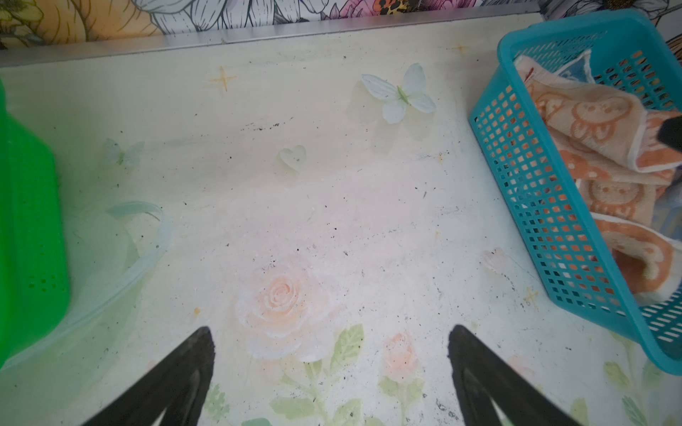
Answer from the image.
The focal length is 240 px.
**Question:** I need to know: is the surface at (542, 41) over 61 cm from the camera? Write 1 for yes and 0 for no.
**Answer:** 0

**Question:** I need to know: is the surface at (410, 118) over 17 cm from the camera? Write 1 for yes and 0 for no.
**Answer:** 1

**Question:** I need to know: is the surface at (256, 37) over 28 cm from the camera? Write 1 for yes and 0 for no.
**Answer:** 1

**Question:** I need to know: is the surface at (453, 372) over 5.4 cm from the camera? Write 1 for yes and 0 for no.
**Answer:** 1

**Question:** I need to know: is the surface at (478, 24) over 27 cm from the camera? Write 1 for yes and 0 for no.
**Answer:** 1

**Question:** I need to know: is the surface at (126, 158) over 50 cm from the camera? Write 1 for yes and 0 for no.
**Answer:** 0

